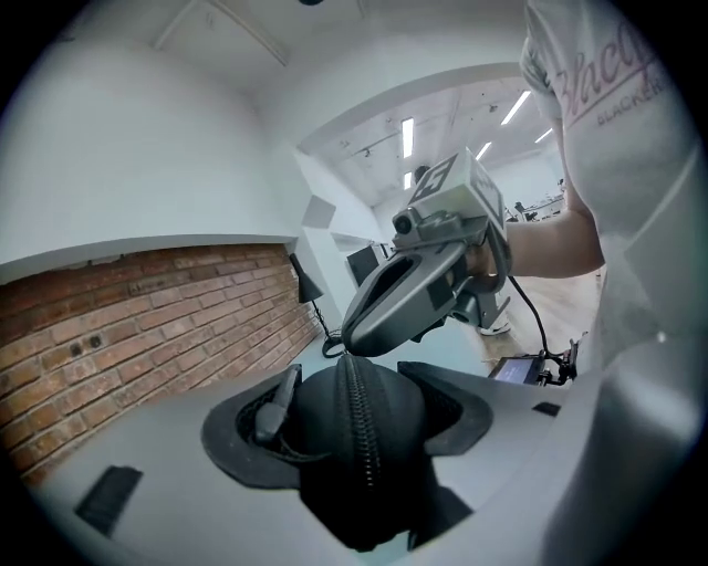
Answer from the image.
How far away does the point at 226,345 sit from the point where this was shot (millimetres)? 555 mm
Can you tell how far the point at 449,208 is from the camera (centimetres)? 11.3 cm
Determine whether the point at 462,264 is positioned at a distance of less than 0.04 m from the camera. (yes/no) no
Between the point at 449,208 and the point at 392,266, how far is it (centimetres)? 6.9 cm
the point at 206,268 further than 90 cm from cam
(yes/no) no
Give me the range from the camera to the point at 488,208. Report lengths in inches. 3.8 in
